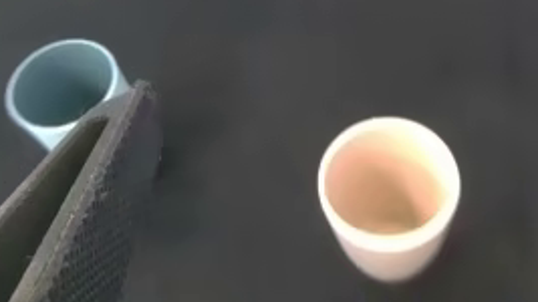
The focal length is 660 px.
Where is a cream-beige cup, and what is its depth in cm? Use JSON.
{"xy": [389, 172], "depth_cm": 40.7}
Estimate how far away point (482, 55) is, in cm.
52.4
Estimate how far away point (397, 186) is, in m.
0.417
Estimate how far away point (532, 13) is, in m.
0.542
